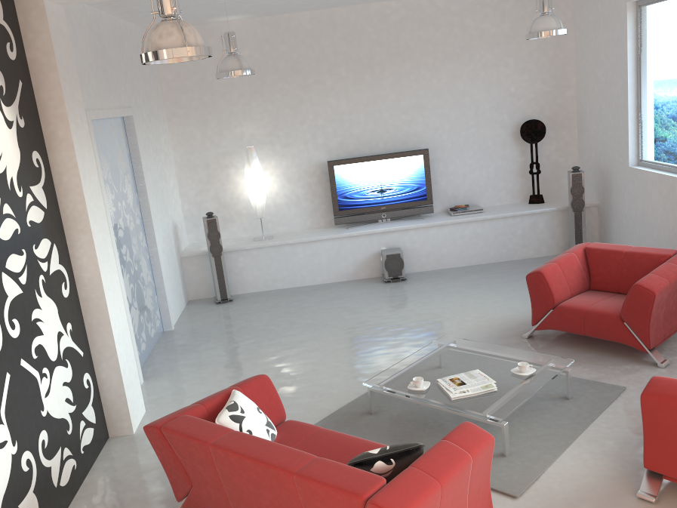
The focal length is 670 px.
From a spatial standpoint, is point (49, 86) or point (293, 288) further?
point (293, 288)

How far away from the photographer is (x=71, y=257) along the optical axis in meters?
4.96

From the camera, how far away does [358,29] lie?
879cm

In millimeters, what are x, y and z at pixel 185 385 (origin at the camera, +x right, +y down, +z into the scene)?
(-1416, 1214, 6141)

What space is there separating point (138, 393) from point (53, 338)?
1.26 meters

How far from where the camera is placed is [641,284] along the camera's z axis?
538cm

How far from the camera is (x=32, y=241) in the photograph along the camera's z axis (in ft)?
14.2

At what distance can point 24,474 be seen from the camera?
3.85m

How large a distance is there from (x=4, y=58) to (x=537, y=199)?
6906 mm

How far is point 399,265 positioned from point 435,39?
9.90 ft

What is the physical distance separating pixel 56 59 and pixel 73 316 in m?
1.84

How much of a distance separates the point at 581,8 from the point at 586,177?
2.16 meters

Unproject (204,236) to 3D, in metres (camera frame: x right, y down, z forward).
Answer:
(-1.88, -0.24, 9.32)

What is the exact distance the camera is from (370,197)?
9.05 m

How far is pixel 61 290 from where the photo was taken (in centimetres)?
472

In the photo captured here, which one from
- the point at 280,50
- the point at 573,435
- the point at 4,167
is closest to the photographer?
the point at 4,167

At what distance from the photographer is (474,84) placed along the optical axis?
9.01 metres

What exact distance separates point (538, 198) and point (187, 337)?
501 centimetres

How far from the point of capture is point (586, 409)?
489cm

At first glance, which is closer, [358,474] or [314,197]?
[358,474]

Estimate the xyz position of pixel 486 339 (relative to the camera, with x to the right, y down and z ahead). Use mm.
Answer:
(1407, 812, 6406)

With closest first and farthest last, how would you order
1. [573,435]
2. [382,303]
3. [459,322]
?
[573,435] → [459,322] → [382,303]

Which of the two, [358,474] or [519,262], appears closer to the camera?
[358,474]
